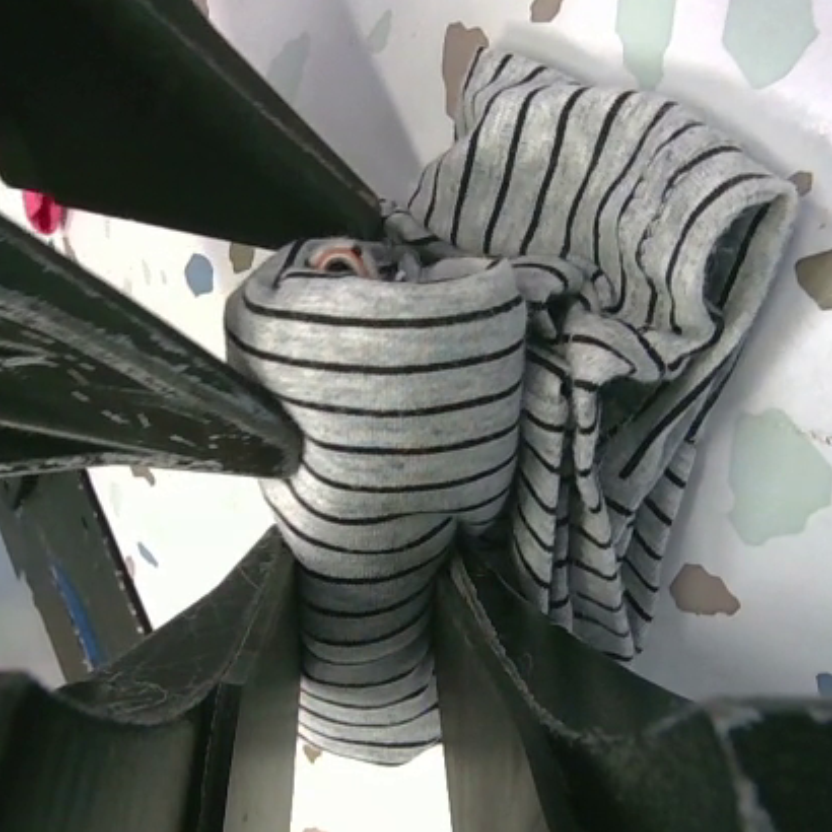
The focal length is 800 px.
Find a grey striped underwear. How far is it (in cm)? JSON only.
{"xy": [510, 366], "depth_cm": 10.7}
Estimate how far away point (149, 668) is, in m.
0.080
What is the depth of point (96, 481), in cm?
31.7
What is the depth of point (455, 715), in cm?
10.2
